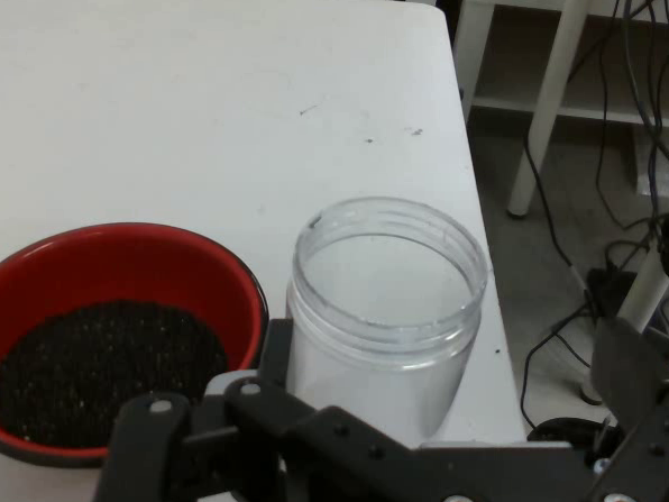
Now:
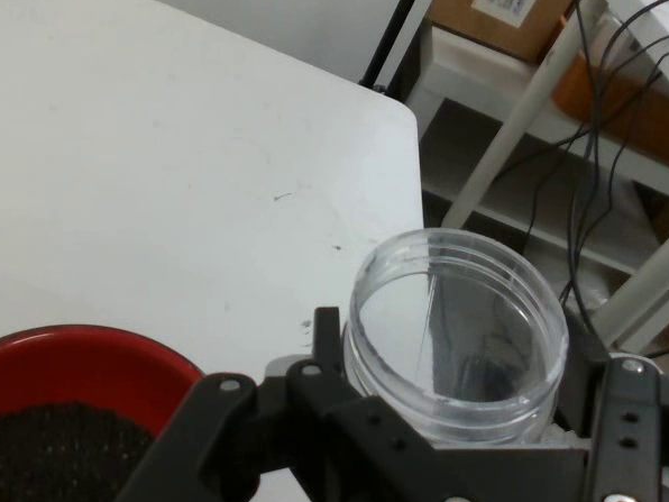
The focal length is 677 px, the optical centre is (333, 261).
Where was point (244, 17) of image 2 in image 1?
out of view
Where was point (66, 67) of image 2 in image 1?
[93, 51]
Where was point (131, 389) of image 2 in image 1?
[162, 275]
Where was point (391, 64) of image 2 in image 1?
out of view
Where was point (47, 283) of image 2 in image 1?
[92, 220]
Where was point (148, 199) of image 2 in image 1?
[177, 138]
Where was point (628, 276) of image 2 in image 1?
out of view
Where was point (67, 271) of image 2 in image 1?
[109, 207]
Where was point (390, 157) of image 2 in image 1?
[418, 54]
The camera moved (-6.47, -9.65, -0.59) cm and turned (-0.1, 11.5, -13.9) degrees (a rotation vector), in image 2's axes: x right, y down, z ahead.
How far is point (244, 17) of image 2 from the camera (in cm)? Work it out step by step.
Match in image 1: out of view, so can't triangulate
Estimated depth ~ 115.0 cm
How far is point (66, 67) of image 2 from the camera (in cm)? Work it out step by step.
Match in image 1: (93, 51)
Lens distortion: small
Corrected for the turn = (93, 51) rotated by (0.1, -11.5, 13.9) degrees = (-7, -43)
Disparity in y = -43 - 67 = -110 px
Pixels from centre = -43 - 261 = -304 px
Depth = (focal length * move down - pixels from centre * move ahead) / disparity = (677 * (-9.65) - (-304) * (-0.59)) / (-110) = (-6533.05 - 179.36) / (-110) = -6712.41 / (-110) = 61.0 cm
